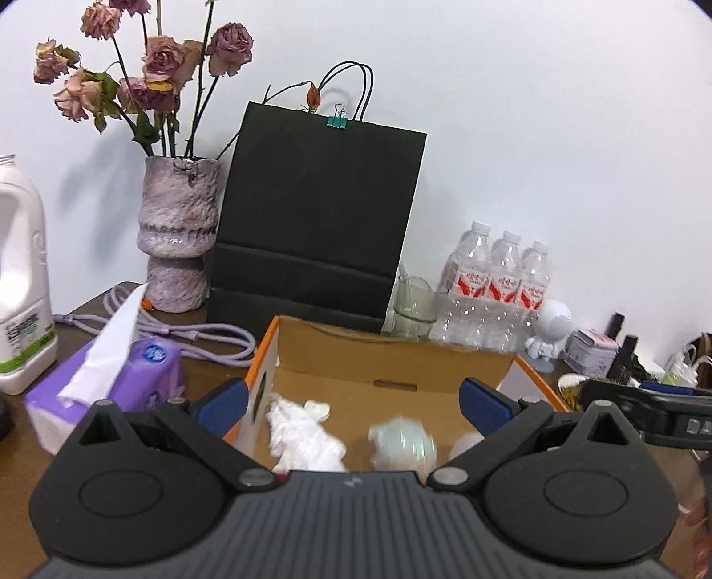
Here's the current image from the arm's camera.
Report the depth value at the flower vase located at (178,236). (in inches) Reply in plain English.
The flower vase located at (178,236) is at a depth of 16.8 inches.
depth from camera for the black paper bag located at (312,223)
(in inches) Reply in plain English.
By my estimate, the black paper bag located at (312,223) is 17.1 inches from the camera.
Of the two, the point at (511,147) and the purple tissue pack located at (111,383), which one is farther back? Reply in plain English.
Comparing the purple tissue pack located at (111,383) and the point at (511,147), the more distant object is the point at (511,147).
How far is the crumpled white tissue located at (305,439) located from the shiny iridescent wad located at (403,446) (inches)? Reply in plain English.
The Euclidean distance from the crumpled white tissue located at (305,439) to the shiny iridescent wad located at (403,446) measures 3.3 inches.
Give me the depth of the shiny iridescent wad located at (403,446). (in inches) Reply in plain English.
The distance from the camera to the shiny iridescent wad located at (403,446) is 10.1 inches.
